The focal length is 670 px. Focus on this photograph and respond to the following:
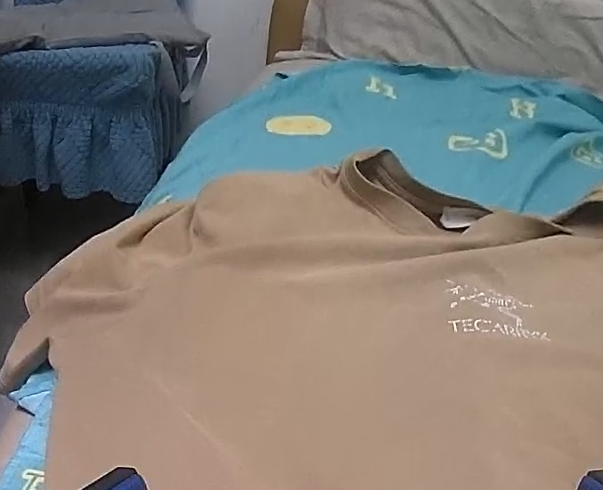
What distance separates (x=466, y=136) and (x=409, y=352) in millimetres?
437

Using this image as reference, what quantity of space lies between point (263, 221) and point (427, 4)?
0.678m

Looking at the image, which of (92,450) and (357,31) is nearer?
(92,450)

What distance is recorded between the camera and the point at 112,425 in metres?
0.302

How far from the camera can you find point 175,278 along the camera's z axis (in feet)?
1.363

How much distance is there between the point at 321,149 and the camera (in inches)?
26.20

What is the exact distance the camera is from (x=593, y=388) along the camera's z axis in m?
0.336

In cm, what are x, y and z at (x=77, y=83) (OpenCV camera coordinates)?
(-33.3, -24.3, 92.8)

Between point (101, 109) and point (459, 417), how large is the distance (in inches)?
31.68

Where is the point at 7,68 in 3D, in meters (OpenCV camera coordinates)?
(-0.442, -0.271, 0.902)

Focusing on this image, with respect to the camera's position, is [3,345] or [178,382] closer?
[178,382]

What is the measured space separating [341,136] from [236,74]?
26.89 inches

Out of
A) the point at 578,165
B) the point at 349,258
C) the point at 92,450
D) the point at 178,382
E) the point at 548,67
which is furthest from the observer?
the point at 548,67

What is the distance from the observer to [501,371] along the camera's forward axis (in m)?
0.346

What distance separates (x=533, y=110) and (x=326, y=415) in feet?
2.243

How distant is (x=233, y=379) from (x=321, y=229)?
0.522 feet

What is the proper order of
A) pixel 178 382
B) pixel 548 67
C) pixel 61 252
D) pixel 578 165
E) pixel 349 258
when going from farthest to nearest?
pixel 61 252 → pixel 548 67 → pixel 578 165 → pixel 349 258 → pixel 178 382

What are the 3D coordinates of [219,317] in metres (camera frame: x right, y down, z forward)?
(-0.048, 0.042, 0.384)

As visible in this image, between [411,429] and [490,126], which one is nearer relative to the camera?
[411,429]

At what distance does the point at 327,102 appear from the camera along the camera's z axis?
31.15 inches

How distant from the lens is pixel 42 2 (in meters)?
1.223

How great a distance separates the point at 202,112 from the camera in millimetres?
1355

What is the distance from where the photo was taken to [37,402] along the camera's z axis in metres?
0.330
